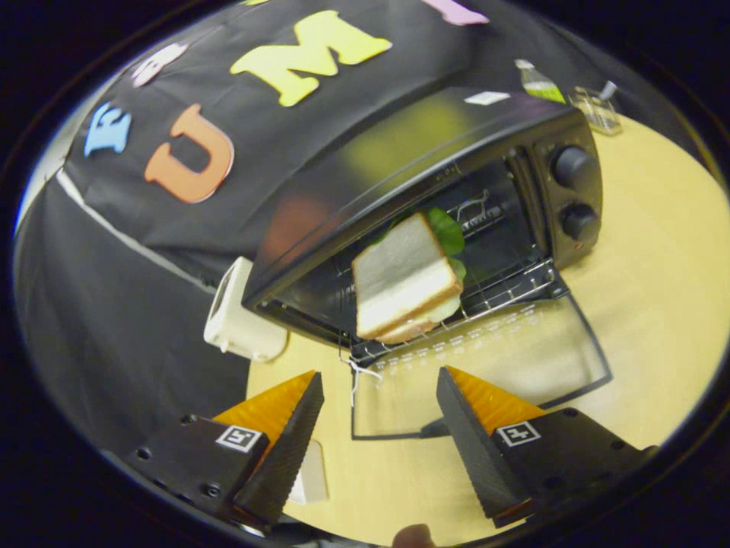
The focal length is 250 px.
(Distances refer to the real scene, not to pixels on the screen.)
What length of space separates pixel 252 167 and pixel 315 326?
1.813 feet

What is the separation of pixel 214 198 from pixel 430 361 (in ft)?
2.394

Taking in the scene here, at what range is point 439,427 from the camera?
20.1cm

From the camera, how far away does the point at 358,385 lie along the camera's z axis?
305mm

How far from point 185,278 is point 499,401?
1.035 metres

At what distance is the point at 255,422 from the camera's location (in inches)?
3.14

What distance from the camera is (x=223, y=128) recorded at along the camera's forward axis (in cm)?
44.6

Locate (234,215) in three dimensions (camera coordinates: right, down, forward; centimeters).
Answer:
(-39.8, -20.4, 64.7)

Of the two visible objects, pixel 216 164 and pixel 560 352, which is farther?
pixel 216 164

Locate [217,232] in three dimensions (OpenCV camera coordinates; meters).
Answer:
(-0.479, -0.154, 0.679)

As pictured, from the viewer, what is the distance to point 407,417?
0.232 metres

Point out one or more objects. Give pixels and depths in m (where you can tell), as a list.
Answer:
- black toaster oven (417, 152)
- sandwich (403, 281)
- green bottle (538, 83)
- white appliance (234, 317): 0.420 m
- wire rack (493, 293)
- small wire holder (595, 110)

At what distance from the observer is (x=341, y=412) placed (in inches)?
11.49

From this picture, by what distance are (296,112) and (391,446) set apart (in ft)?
2.472

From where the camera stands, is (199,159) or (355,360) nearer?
(355,360)

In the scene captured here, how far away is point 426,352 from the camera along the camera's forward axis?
0.278 m

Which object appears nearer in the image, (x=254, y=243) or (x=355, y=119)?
(x=355, y=119)

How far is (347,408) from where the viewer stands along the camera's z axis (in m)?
0.291
